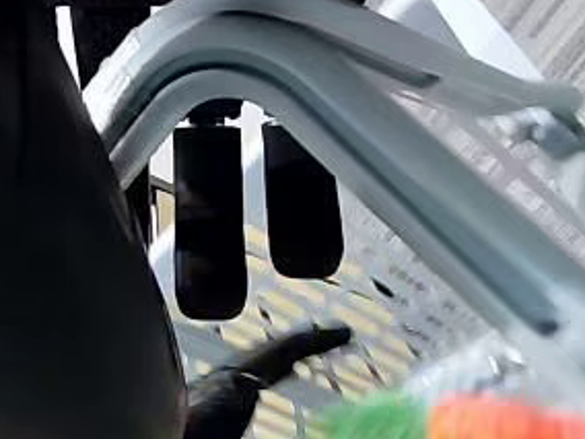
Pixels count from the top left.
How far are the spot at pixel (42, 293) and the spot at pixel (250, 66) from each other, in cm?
3.8 centimeters
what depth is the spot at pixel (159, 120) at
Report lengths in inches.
3.3 inches
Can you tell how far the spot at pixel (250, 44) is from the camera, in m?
0.078 meters
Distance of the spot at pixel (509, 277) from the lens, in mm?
95 millimeters
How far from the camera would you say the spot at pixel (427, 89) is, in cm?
11.0 centimeters
